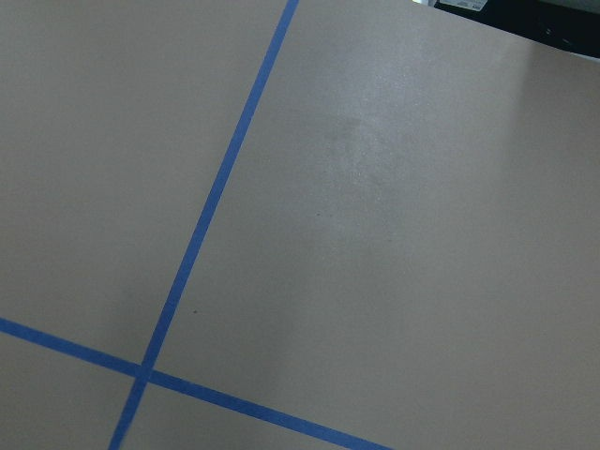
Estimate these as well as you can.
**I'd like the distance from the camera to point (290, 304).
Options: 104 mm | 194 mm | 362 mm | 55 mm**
362 mm

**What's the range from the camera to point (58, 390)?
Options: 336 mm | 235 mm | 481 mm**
336 mm

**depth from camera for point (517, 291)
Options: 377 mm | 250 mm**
377 mm

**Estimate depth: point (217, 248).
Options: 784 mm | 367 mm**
367 mm

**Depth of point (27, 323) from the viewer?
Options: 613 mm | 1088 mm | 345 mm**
345 mm

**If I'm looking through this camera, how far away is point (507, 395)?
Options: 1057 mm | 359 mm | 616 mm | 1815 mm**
359 mm

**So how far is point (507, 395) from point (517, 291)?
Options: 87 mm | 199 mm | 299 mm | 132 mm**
87 mm

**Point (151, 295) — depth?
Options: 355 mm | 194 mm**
355 mm

